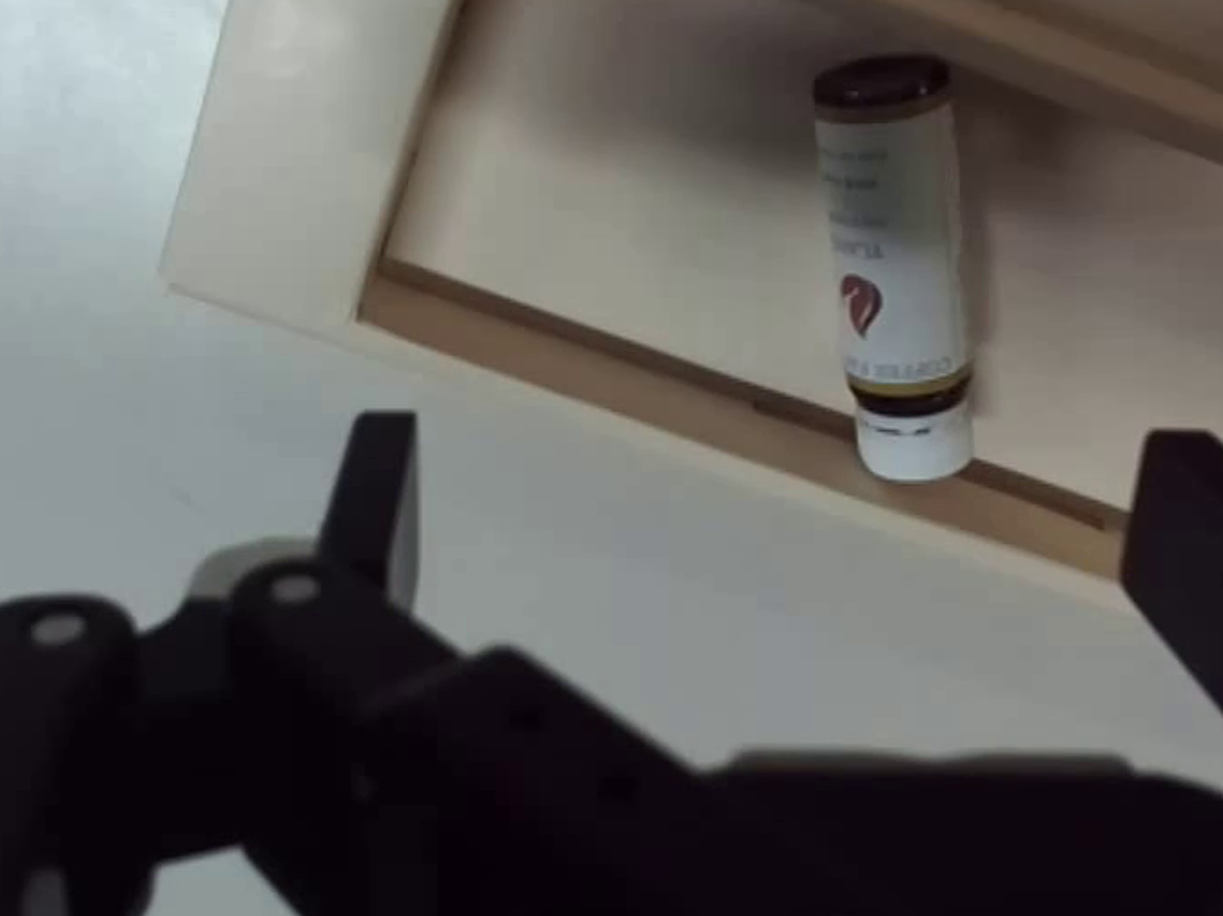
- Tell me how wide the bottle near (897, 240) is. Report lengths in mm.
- 23 mm
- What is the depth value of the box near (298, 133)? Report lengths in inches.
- 9.3 in
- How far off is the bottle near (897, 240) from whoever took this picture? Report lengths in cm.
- 24.0 cm
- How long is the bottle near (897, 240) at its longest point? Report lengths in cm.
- 8.2 cm
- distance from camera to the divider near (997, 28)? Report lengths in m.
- 0.232 m
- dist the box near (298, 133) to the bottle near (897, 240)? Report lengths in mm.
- 109 mm
